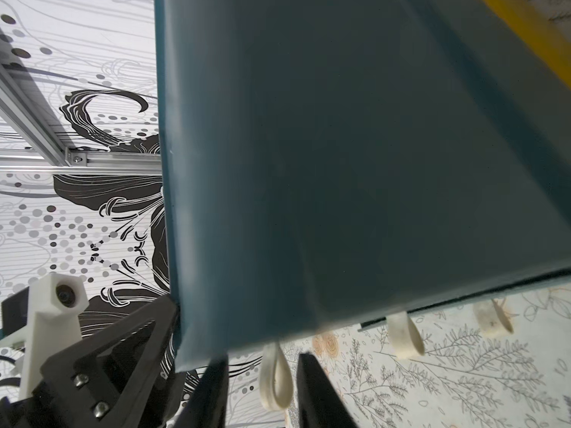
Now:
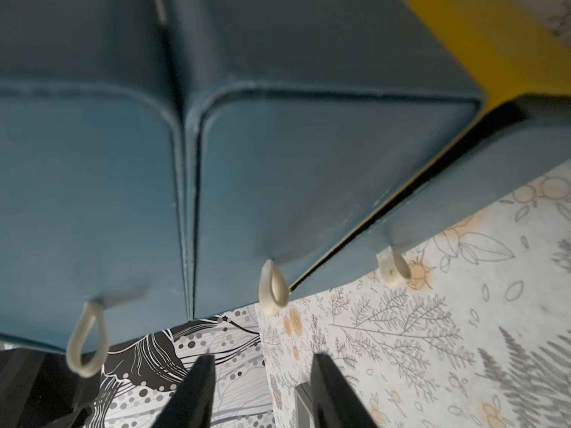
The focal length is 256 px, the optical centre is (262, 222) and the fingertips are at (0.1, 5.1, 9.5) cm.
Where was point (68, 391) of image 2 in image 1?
[159, 405]
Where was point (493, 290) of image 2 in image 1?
out of view
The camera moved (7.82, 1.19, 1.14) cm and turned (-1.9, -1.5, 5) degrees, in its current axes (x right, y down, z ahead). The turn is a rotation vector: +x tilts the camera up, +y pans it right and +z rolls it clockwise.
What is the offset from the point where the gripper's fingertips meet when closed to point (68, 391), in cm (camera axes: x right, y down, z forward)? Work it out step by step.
Same point in image 1: (159, 405)
Lens distortion: small
Without the rotation = (159, 405) rotated by (1.9, 1.5, -5) degrees = (184, 399)
Disparity in x = 184 - 68 = 116 px
Pixels from centre = 184 - 262 = -78 px
Depth = (focal length · move right - pixels from centre · move ahead) / disparity = (256 · 7.82 - (-78) · 1.14) / 116 = (2001.92 - (-88.92)) / 116 = 2090.84 / 116 = 18.0 cm
Right of the camera ≈ -13.6 cm
Down from the camera ≈ 11.2 cm
Offset = (right, down, depth) - fingertips = (-13.6, 11.2, 18.0) - (0.1, 5.1, 9.5) = (-13.7, 6.1, 8.5) cm
Would the fingertips close on that exact spot? no
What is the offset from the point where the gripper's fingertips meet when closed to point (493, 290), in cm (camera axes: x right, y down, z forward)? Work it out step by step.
Same point in image 1: out of view, so can't triangulate
Depth by eye ≈ 13.8 cm
Right of the camera ≈ 12.5 cm
Down from the camera ≈ 3.5 cm
Offset = (right, down, depth) - fingertips = (12.5, 3.5, 13.8) - (0.1, 5.1, 9.5) = (12.4, -1.6, 4.3) cm
Would the fingertips close on that exact spot? no
